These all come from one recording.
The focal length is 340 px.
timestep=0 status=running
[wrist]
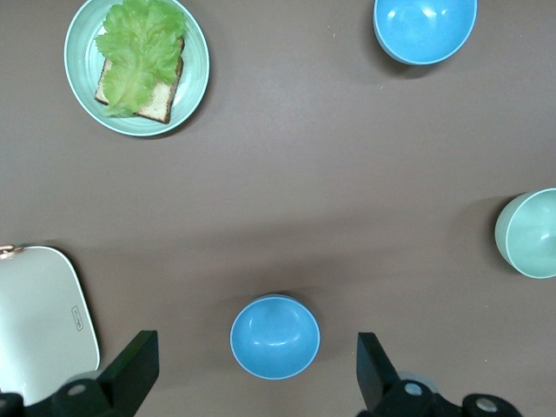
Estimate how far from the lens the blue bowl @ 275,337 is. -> 21.4 in
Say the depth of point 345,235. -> 20.7 in
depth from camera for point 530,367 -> 22.5 in
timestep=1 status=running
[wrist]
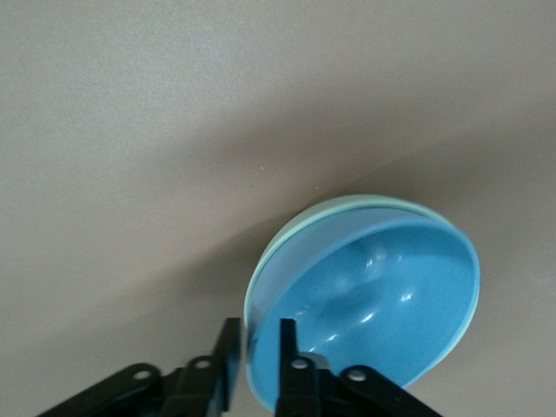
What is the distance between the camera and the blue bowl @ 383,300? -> 8.7 in
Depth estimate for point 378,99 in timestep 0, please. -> 19.3 in
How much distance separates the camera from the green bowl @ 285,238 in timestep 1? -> 7.5 in
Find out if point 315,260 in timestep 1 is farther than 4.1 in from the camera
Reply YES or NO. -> YES
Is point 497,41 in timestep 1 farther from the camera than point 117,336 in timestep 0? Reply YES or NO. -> NO
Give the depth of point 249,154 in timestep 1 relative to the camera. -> 8.1 in
